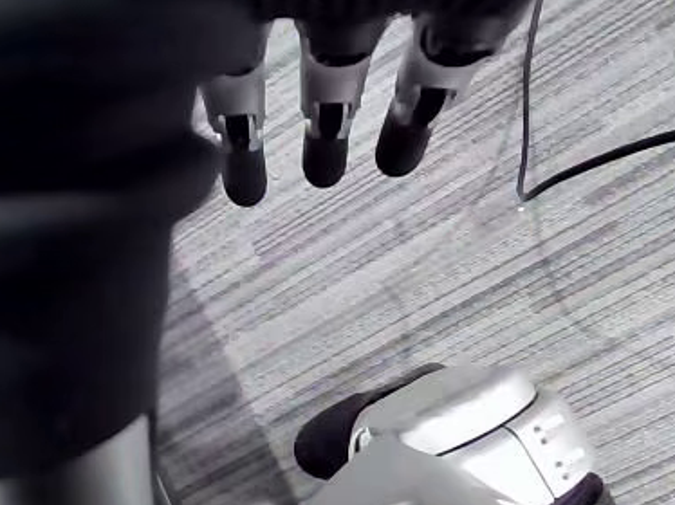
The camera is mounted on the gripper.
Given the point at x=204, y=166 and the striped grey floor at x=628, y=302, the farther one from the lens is the striped grey floor at x=628, y=302.
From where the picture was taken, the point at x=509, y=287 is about 612 millimetres away.
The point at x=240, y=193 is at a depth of 171 millimetres.
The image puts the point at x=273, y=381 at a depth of 636 millimetres.
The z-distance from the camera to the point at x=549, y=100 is 652 millimetres.
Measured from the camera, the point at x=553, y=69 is 658 millimetres away.
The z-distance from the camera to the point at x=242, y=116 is 142 millimetres.
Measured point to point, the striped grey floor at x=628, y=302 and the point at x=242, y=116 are 562 millimetres apart.
